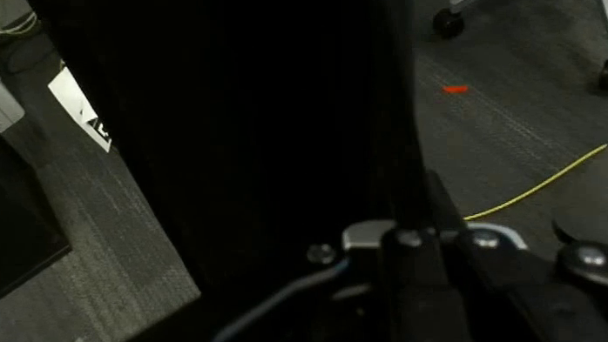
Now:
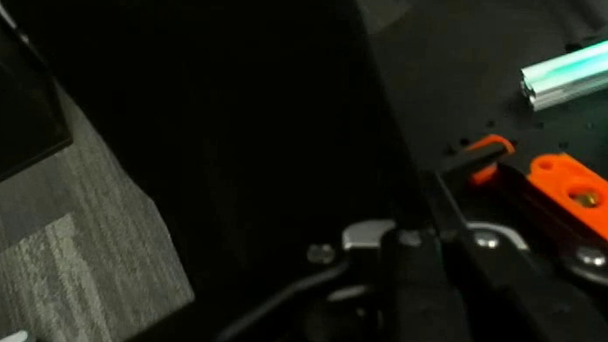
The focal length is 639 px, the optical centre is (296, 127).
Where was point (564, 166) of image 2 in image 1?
out of view
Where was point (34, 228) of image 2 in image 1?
out of view
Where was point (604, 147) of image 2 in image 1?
out of view
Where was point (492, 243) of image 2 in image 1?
on the gripper
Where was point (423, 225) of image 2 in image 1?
on the gripper
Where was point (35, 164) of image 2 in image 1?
[29, 280]
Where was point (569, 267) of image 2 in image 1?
on the gripper
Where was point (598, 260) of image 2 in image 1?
on the gripper
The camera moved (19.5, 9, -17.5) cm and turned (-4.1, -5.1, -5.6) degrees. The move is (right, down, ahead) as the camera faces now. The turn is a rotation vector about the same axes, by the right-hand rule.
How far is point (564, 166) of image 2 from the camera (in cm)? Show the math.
Same point in image 1: out of view, so can't triangulate
Depth by eye ≈ 44.6 cm
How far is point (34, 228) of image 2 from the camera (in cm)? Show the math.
Same point in image 1: out of view, so can't triangulate
Depth by eye ≈ 159.5 cm
